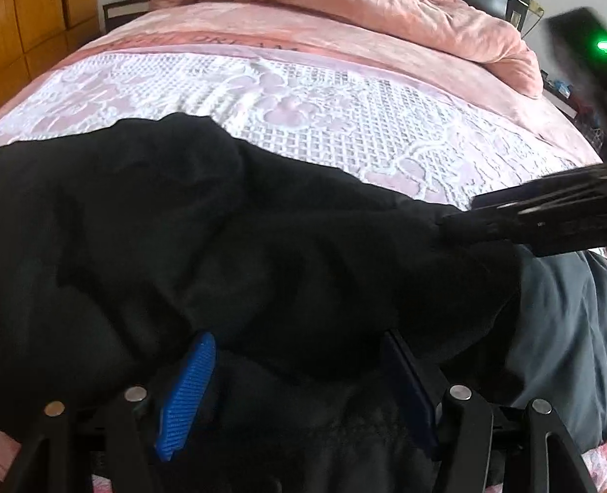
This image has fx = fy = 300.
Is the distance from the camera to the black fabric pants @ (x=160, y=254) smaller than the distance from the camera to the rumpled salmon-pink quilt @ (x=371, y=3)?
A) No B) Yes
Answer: B
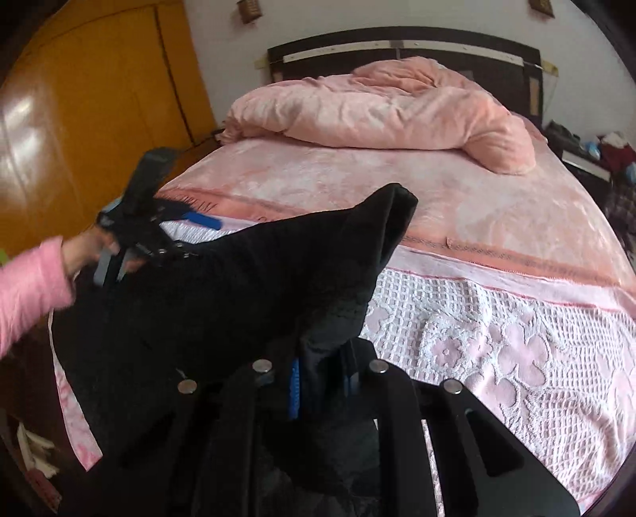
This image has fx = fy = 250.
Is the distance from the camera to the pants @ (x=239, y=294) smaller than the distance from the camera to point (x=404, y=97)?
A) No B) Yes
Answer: B
